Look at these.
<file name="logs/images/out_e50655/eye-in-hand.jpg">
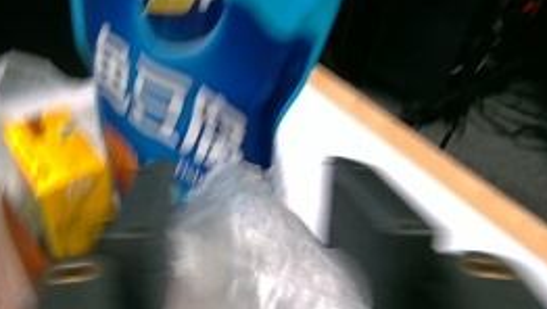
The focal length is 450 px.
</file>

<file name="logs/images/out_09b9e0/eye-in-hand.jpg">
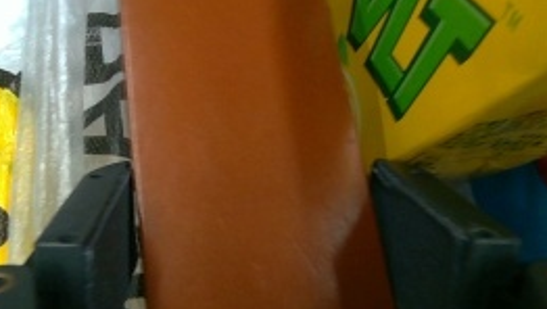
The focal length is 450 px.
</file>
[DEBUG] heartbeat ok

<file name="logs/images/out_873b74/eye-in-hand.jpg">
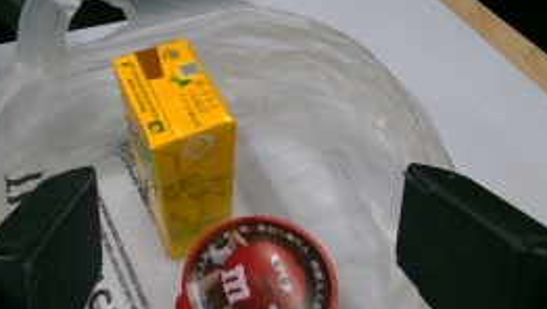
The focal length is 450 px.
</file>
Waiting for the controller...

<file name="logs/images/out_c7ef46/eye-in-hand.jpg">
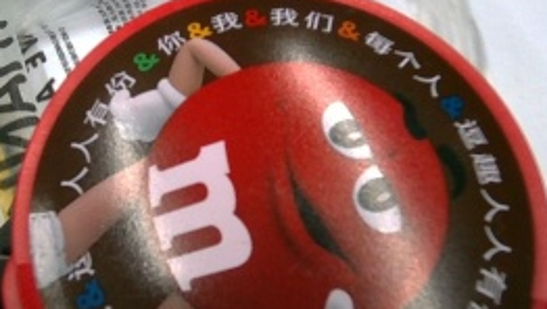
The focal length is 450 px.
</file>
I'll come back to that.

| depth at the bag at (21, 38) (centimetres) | 24.4 |
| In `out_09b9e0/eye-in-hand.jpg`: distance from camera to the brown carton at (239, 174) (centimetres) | 8.3 |
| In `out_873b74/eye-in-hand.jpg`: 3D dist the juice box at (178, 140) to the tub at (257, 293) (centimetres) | 7.1 |
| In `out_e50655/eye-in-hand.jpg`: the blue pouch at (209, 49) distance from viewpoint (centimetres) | 20.0 |
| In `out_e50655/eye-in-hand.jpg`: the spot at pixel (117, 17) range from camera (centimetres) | 22.8 |
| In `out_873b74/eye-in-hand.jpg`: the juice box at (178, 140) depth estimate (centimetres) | 19.1 |
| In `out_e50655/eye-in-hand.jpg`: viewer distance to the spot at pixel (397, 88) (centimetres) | 171.8 |
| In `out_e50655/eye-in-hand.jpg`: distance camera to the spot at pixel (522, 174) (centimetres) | 155.9 |
